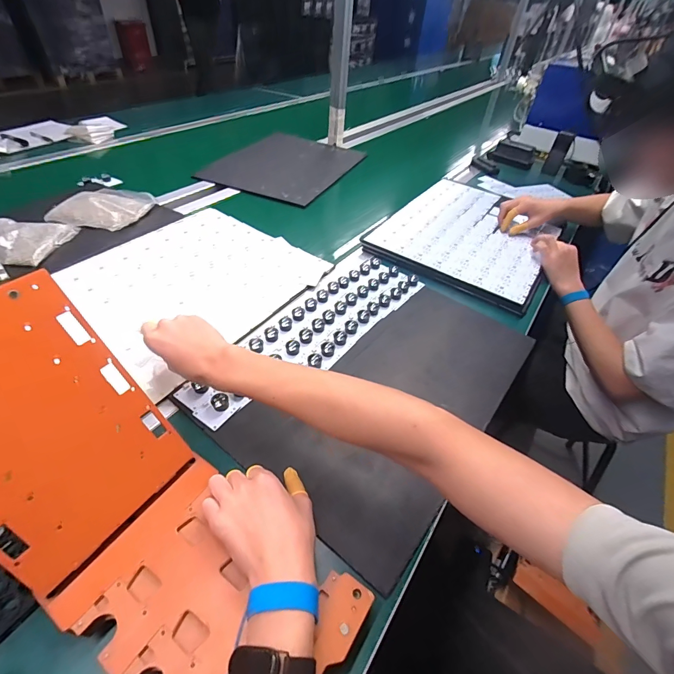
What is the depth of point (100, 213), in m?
0.813
